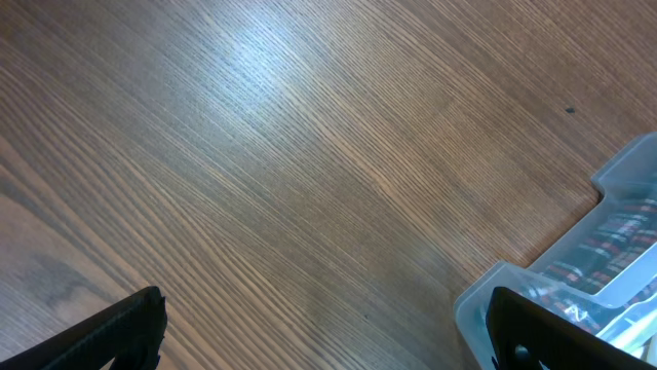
Operator: Give me the range from the camera to point [568, 39].
Robot: 278 millimeters
Operator: From point [428, 273], how far is point [370, 32]?
Robot: 213 millimeters
Operator: Find the distance between point [428, 273] and the camera.
Robot: 293 millimeters
Operator: What's the z-distance of point [101, 228] from the camera?
Robot: 289 millimeters
Operator: Measure point [568, 39] to point [471, 345], straight line.
Robot: 277 millimeters
